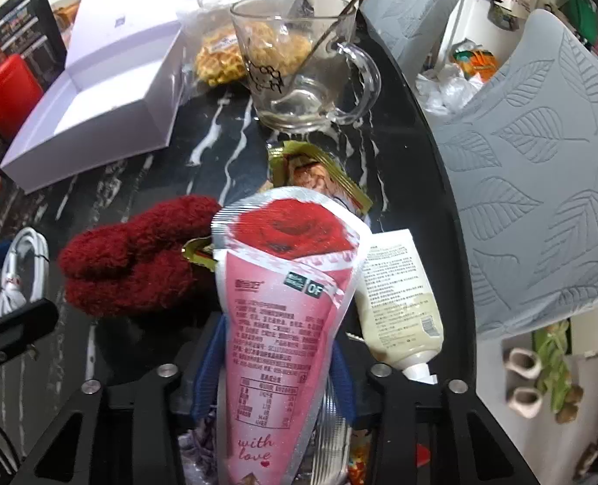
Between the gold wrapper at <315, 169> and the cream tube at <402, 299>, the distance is 8.9 centimeters.
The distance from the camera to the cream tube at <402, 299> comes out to 14.4 centimeters.
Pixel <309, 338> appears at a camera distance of 10.0 centimeters.
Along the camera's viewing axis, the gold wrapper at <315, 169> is 14.9 centimeters out.
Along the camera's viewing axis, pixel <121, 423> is 5.5 centimeters out.
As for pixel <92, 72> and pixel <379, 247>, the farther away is pixel <92, 72>.
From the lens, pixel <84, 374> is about 12.8 centimeters away.
